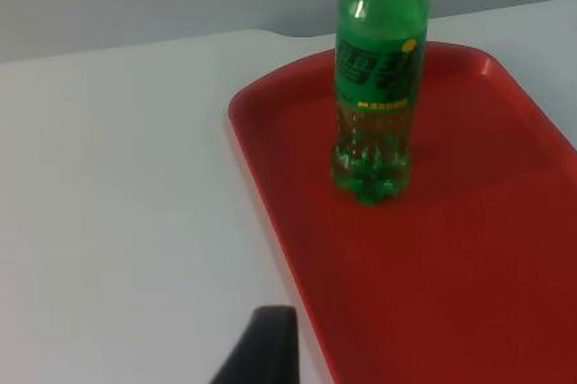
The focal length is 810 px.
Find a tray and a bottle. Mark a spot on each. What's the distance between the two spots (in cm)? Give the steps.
Tray: pixel (499, 302), depth ≈ 55.4 cm
Bottle: pixel (382, 29), depth ≈ 51.8 cm
Gap across the image ≈ 19.8 cm
Depth gap = 55.4 - 51.8 = 3.6 cm
Distance = √(gap across the image² + depth gap²) = √(19.8² + 3.6²) = 20.1 cm
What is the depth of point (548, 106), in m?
0.721
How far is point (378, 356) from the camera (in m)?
0.520
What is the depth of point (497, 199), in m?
0.628
